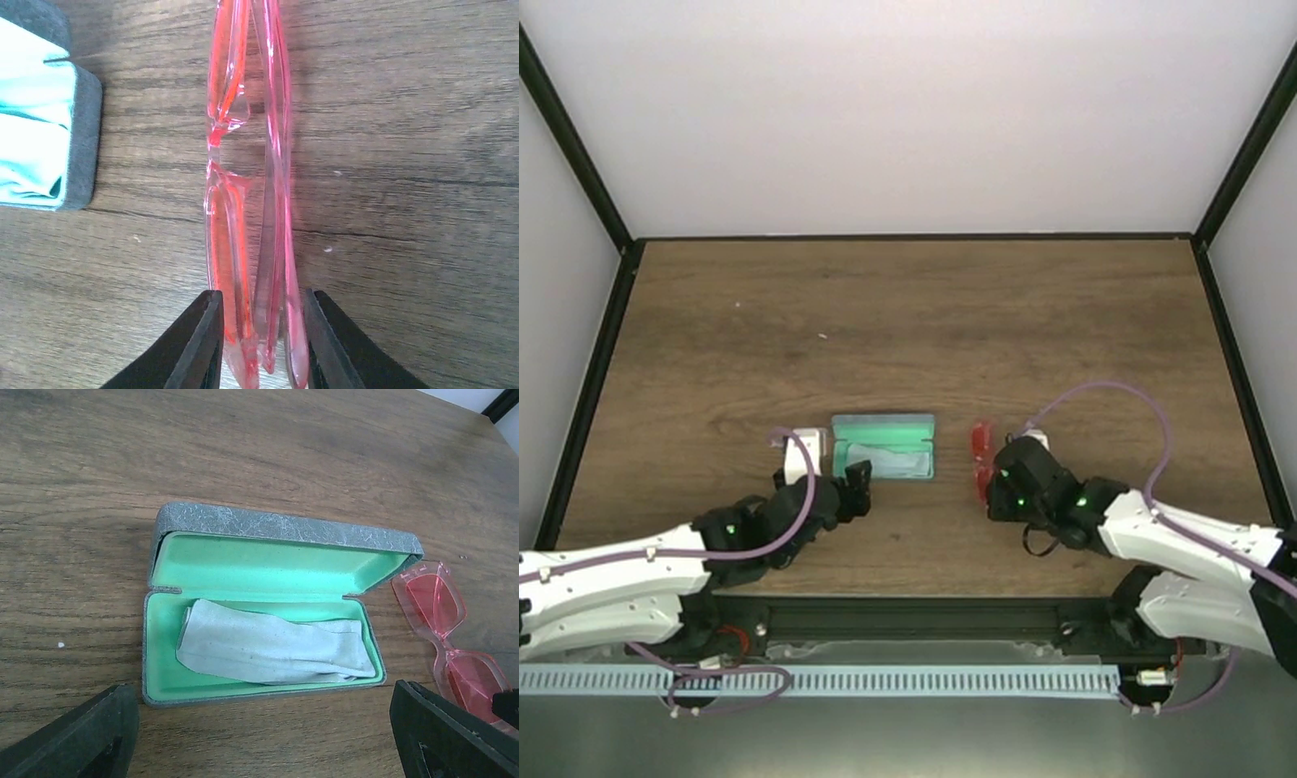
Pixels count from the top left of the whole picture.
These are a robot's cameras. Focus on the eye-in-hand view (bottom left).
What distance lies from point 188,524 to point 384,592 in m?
0.21

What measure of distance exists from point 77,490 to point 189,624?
13.0 centimetres

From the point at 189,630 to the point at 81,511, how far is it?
0.379 feet

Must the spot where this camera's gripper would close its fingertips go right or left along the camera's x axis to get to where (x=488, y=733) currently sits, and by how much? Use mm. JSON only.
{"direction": "right", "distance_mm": 43}

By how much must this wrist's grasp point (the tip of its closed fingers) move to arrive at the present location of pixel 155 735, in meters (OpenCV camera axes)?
(-0.058, 0.045, 0.073)

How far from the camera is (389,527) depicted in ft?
1.12

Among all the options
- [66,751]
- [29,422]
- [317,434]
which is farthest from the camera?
[317,434]

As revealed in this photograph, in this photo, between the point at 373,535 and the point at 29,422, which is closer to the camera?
the point at 373,535

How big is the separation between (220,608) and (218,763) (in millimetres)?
87

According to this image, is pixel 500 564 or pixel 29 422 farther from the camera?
pixel 500 564

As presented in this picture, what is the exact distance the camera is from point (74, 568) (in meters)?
0.19

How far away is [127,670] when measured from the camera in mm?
178

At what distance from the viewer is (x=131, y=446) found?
0.855 feet

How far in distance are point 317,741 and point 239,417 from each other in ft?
1.04

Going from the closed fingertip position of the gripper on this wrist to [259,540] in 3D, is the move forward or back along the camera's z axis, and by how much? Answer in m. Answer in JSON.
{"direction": "forward", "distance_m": 0.059}

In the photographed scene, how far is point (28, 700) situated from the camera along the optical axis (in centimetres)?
15.5

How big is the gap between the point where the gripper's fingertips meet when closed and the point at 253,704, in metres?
0.11

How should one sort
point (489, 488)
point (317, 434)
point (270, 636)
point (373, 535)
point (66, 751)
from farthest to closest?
point (489, 488), point (317, 434), point (270, 636), point (373, 535), point (66, 751)

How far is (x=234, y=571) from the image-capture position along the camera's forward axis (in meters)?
0.20

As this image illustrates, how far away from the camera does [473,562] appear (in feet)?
1.22

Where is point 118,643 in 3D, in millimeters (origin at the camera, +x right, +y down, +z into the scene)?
(-84, 33, 183)

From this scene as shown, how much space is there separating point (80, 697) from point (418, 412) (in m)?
0.63

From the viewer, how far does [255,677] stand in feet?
0.65

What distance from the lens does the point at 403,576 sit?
308 millimetres

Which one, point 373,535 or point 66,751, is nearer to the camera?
point 66,751

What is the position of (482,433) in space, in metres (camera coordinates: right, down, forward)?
(0.427, -0.298, 0.612)

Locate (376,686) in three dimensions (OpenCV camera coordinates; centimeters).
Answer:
(8.5, 7.5, 23.5)
